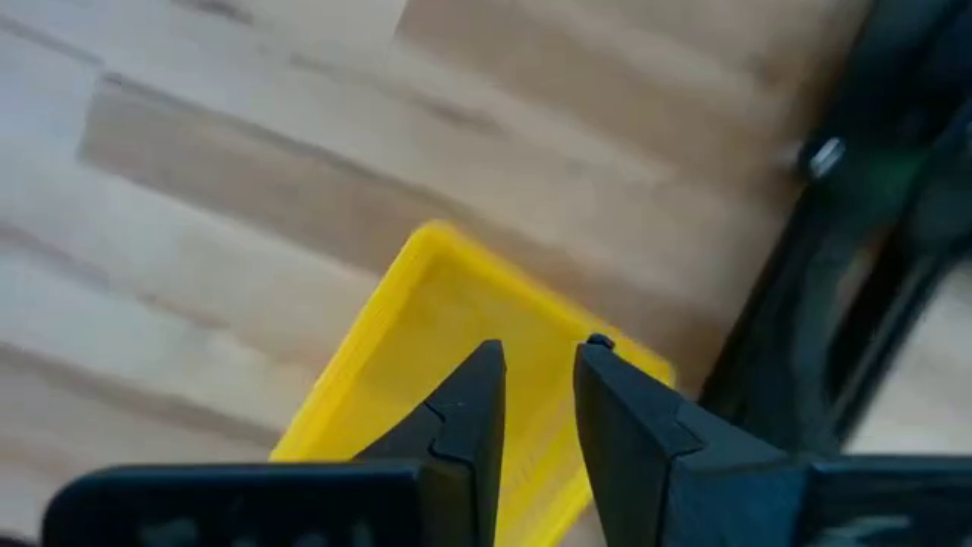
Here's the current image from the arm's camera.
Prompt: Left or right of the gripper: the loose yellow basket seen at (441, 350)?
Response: left

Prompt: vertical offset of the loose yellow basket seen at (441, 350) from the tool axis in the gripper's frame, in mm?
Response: down by 65

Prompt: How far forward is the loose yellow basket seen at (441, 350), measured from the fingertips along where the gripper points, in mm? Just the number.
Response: 121

